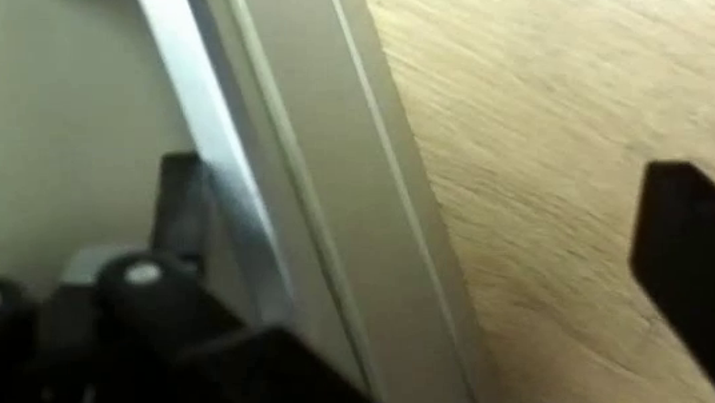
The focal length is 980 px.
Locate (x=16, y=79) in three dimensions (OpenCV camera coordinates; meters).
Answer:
(-0.056, -0.020, 0.155)

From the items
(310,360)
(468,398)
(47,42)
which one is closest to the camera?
(310,360)

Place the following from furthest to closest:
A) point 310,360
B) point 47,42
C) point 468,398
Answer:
point 468,398 > point 47,42 > point 310,360

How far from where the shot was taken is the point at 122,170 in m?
0.176

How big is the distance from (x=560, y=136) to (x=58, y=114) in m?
0.241

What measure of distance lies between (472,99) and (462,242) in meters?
0.056

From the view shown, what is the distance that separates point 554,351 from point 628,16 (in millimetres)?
130

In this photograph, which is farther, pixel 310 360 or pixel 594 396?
pixel 594 396

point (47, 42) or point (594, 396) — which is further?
point (594, 396)

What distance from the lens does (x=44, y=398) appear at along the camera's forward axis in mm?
111

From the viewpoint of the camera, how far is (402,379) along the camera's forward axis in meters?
0.297

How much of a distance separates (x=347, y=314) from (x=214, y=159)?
0.122 meters

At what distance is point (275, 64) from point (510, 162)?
138 mm

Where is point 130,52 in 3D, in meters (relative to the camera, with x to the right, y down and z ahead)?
(-0.045, -0.030, 0.190)

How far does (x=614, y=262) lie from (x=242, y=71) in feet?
0.618

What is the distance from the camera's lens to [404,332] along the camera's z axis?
0.310m

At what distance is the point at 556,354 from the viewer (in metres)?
0.393

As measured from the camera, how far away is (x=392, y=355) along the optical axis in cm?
29.4

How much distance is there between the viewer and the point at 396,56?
1.228 feet

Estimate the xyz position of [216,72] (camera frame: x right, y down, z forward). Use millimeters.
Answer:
(-22, -20, 150)

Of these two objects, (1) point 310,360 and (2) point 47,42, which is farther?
(2) point 47,42

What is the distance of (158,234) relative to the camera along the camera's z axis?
0.132 metres

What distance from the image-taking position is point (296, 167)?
0.261m
